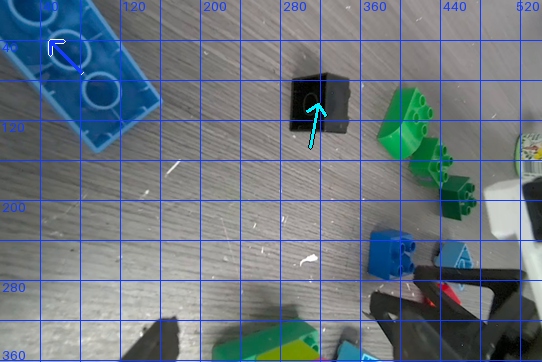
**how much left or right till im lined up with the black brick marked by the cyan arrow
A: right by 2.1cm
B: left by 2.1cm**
A

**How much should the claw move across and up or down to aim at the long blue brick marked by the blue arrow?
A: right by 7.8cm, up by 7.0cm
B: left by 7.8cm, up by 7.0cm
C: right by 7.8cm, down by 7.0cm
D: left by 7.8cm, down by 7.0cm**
B

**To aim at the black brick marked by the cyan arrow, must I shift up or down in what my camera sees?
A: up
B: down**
A

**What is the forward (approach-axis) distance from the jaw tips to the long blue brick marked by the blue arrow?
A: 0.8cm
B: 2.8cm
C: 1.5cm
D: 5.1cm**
D

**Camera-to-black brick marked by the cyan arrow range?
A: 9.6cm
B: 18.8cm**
B

